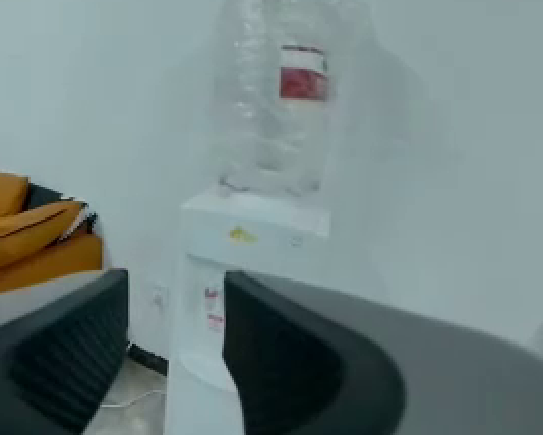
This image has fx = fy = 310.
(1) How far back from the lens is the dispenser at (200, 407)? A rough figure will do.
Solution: 30 in
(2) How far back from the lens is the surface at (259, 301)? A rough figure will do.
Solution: 4 in
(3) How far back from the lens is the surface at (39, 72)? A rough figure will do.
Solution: 36 in
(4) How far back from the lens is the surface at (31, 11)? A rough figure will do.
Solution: 33 in
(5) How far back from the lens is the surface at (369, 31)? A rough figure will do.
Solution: 28 in
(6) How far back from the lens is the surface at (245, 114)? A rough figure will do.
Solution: 23 in
